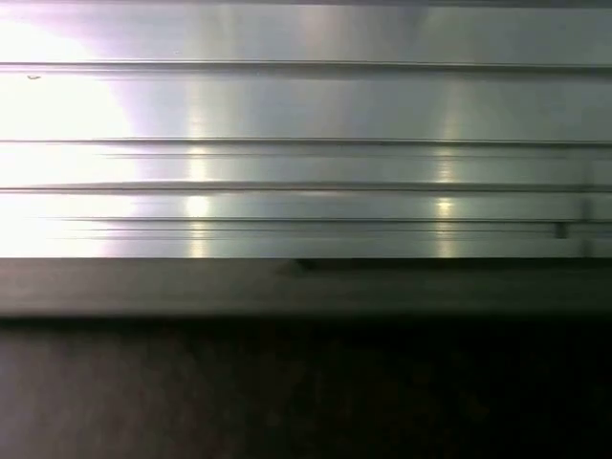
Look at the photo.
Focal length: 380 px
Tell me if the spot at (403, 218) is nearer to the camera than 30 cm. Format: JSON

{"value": true}

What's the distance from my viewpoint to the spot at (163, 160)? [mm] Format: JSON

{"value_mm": 196}

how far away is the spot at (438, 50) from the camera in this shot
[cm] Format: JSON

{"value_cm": 19}

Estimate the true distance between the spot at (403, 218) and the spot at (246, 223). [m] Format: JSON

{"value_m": 0.09}

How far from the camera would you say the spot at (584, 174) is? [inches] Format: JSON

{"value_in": 8}

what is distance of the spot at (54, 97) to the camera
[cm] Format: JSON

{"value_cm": 19}

